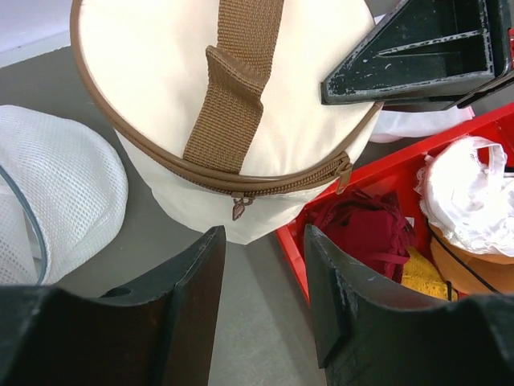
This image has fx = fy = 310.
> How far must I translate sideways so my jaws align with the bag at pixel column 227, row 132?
Left 1.5 centimeters
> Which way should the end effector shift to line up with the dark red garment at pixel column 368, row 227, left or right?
Right
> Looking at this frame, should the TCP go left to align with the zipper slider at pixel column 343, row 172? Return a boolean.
False
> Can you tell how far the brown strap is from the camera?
Approx. 11.9 centimeters
